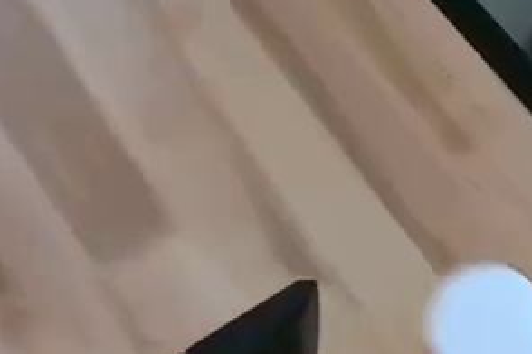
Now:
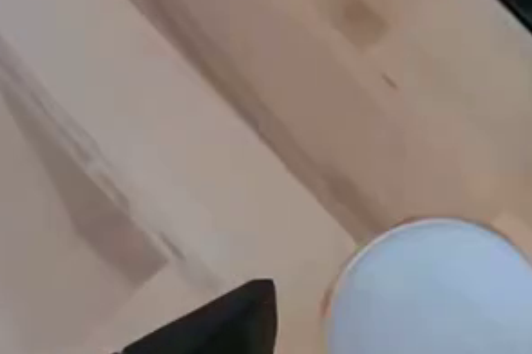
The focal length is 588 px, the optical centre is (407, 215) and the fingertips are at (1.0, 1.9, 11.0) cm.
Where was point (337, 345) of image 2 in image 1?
[433, 323]
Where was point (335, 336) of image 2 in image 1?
[432, 323]
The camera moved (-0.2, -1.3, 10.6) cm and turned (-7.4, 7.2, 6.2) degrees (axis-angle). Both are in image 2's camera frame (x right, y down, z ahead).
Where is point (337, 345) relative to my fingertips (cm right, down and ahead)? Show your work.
In image 1: (433, 323)
Lens distortion: small
With the camera's turn undone = (433, 323) rotated by (7.4, -7.2, -6.2) degrees = (366, 247)
Disparity in y = 247 - 345 = -98 px
Pixels from centre = 247 - 215 = 32 px
Depth = (focal length * move down - pixels from centre * move ahead) / disparity = (588 * (-1.3) - 32 * 10.6) / (-98) = (-764.4 - 339.2) / (-98) = -1103.6 / (-98) = 11.3 cm
Right of the camera = (x - centre x) * depth / focal length = (337 - 407) * 11.3 / 588 = -1.3 cm
Down from the camera = (y - centre y) * depth / focal length = (345 - 215) * 11.3 / 588 = 2.5 cm
From the fingertips = (right, down, depth) - fingertips = (-1.3, 2.5, 11.3) - (1.0, 1.9, 11.0) = (-2.3, 0.6, 0.3) cm
Between the fingers? maybe
